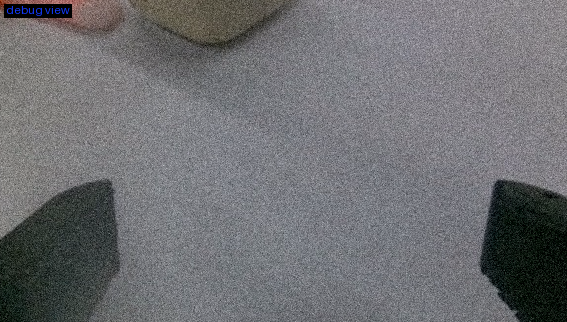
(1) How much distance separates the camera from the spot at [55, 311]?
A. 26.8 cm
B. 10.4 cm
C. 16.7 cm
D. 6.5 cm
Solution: D
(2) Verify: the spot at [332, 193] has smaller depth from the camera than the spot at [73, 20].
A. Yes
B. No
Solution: A
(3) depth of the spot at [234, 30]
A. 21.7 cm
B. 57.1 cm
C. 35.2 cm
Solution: A
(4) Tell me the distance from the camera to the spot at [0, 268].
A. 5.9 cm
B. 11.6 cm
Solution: A
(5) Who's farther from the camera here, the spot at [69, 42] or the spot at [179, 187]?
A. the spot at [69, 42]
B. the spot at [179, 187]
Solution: A
